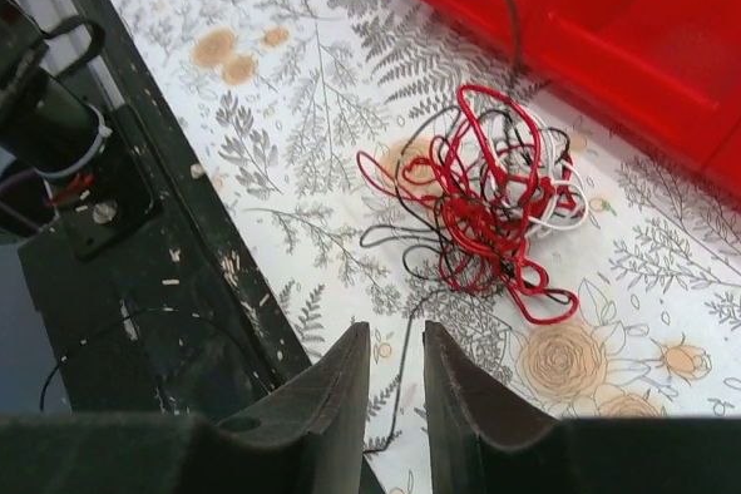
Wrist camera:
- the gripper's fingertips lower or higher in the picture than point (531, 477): higher
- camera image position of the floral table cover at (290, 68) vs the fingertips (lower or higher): higher
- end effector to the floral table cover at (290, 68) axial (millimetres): 270
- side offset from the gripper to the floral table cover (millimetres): left by 82
